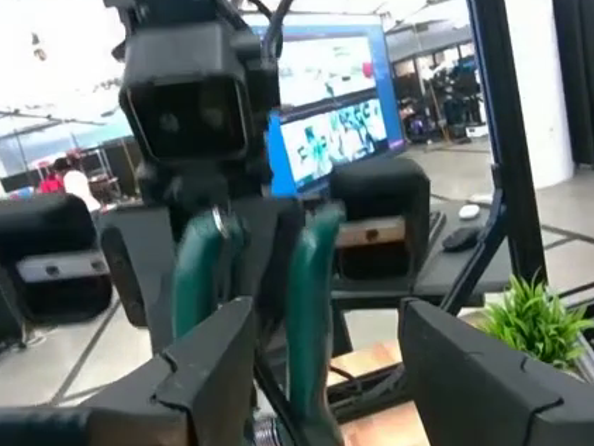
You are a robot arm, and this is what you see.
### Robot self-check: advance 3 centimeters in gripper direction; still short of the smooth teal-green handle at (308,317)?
No.

